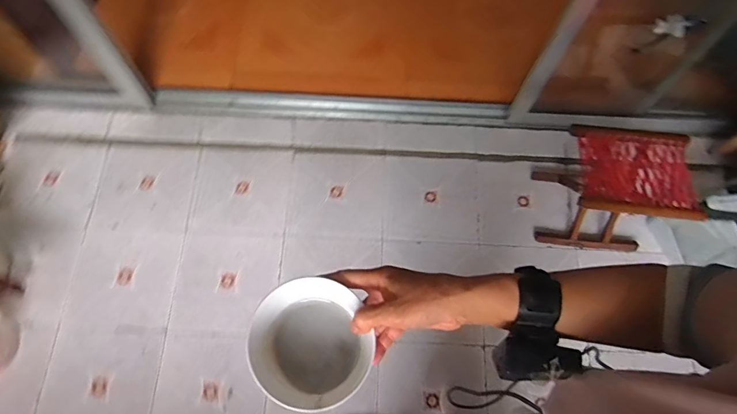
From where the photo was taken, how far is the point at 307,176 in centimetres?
146.3

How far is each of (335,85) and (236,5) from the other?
53.2 cm

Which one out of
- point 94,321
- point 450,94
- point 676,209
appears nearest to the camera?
point 676,209

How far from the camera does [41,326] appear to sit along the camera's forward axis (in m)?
1.270

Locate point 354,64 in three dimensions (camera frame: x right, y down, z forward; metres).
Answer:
(-0.048, -0.490, 1.568)

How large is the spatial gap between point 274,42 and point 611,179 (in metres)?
1.194

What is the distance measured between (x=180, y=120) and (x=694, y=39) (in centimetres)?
171.9

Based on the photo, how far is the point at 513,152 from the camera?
1.500 m

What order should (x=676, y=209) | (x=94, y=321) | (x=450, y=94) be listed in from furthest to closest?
(x=450, y=94) > (x=94, y=321) > (x=676, y=209)

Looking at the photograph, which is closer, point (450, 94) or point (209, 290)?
point (209, 290)

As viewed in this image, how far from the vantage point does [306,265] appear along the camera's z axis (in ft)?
4.356

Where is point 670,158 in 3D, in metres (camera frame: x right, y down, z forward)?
(0.795, -0.127, 1.205)

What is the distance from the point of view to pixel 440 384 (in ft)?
4.156

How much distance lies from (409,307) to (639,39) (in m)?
1.696

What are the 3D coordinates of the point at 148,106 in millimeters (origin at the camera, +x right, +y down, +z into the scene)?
(-712, -326, 1483)

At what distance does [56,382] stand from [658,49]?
2.153 meters

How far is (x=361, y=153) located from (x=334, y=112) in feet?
0.543

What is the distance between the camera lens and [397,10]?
5.375ft

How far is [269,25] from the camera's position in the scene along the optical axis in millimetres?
1678

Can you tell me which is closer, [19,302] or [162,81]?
[19,302]

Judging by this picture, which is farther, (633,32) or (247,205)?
(633,32)

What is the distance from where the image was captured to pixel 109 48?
1.256 metres

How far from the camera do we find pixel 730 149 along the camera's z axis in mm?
1464
